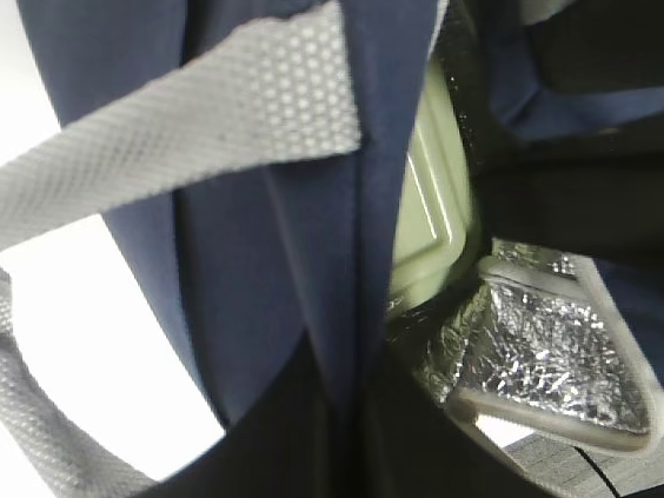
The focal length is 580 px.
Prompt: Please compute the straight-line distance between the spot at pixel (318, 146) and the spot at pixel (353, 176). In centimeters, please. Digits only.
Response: 0.7

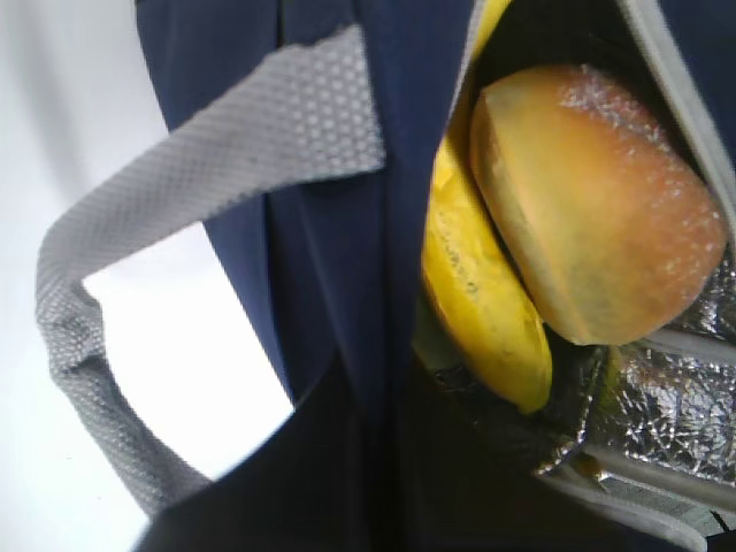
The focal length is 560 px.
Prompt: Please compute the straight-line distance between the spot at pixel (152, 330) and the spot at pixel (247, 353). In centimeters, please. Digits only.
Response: 5.3

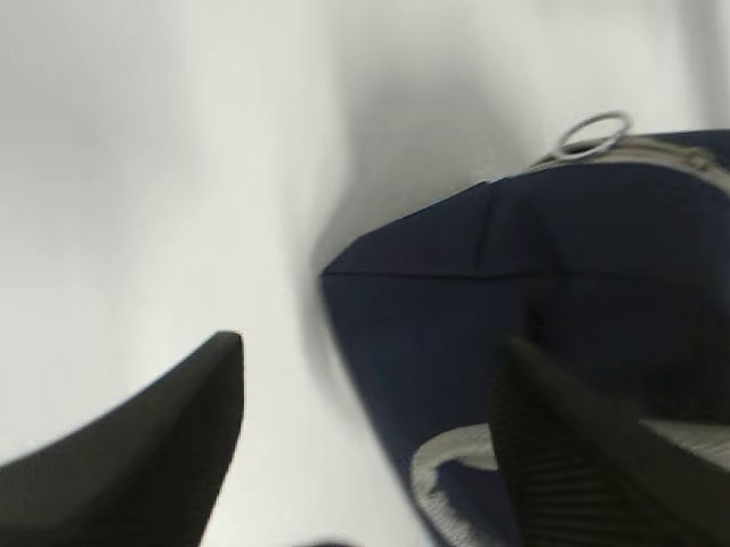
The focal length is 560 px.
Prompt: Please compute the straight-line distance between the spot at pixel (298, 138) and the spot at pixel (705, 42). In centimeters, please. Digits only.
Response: 40.2

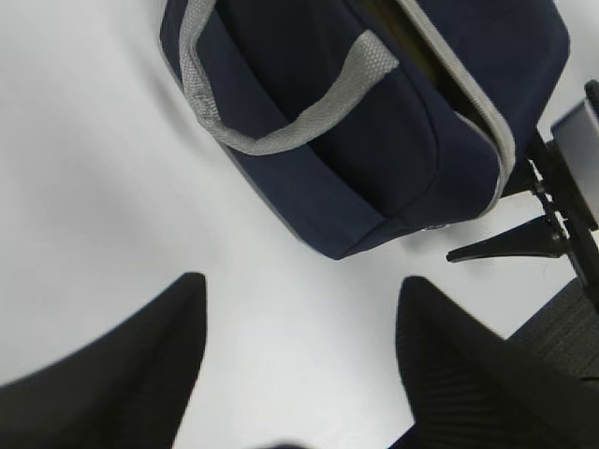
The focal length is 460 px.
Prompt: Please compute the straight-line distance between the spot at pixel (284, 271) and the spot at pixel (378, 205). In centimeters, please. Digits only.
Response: 16.1

